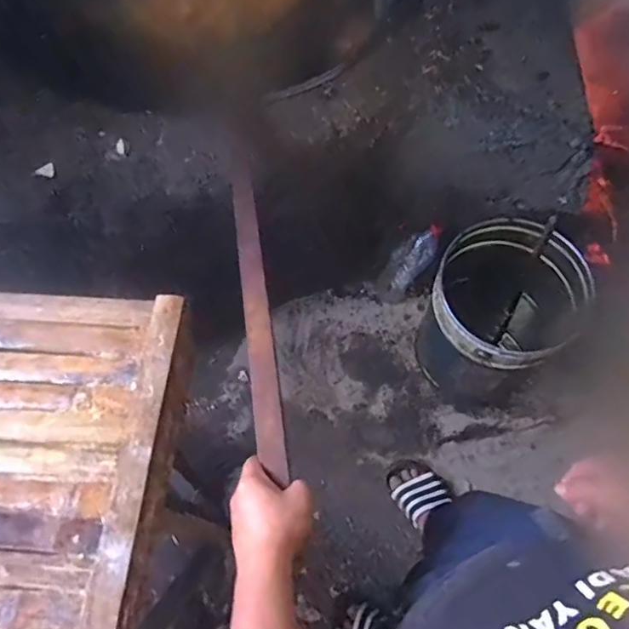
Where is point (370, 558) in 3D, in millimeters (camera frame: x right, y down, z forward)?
(135, 588, 1319)

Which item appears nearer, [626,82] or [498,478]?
[498,478]

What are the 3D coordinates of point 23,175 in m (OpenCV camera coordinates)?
(-0.569, -0.271, 1.073)

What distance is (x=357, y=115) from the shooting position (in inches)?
42.84

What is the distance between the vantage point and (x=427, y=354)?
1.42 meters

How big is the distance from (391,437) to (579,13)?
1.46m

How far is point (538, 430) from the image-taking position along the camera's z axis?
4.527ft

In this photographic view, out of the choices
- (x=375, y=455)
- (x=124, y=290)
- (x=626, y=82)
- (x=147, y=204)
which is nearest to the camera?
(x=147, y=204)

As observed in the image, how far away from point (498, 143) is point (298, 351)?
70.9cm

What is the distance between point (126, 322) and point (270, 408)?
8.70 inches

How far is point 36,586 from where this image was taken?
57.1 cm

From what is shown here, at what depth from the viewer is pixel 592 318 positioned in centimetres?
133.1

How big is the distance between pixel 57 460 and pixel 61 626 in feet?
0.56

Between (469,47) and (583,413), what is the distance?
89.5cm

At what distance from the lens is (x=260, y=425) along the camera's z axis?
2.141ft

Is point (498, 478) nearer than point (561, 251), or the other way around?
point (561, 251)

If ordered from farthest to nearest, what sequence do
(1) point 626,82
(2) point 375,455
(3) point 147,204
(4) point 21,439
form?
(1) point 626,82 > (2) point 375,455 > (3) point 147,204 > (4) point 21,439

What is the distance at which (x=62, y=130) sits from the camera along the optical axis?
1.03m

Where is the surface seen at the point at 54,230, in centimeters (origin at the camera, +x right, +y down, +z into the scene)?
(-54.4, -17.6, 114.5)

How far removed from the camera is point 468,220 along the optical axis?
129.0 cm

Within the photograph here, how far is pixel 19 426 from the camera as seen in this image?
65.8 centimetres

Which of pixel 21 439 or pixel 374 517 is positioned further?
pixel 374 517

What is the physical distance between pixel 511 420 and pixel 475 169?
2.083ft
